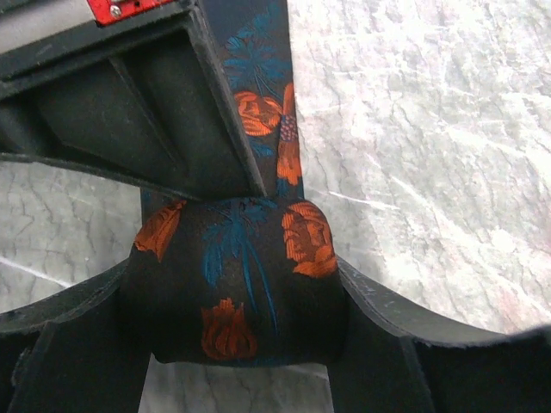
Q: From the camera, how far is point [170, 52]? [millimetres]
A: 96 mm
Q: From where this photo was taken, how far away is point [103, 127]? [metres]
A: 0.109 m
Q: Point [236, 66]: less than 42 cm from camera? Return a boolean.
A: true
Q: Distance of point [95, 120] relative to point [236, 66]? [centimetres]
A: 8.5 cm
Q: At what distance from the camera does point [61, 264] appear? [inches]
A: 5.8 in
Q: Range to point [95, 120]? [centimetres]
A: 10.8 cm
